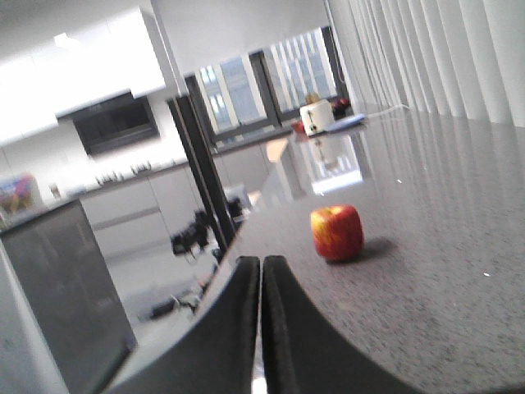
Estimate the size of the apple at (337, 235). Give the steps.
Physical span ≈ 6.9 cm
Edge pixels: (332, 206), (342, 258)
Apparent span = √((342 − 332)² + (258 − 206)²) = 53 px
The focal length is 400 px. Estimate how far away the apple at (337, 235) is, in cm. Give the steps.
Distance from the camera = focal length × physical span ÷ apparent span = 400 × 6.9 ÷ 53 = 52.1 cm
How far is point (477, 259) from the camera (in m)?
0.42
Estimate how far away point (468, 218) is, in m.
0.53
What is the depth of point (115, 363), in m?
2.22
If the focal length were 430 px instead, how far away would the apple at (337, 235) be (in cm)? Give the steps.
Distance from the camera = focal length × physical span ÷ apparent span = 430 × 6.9 ÷ 53 = 56.0 cm
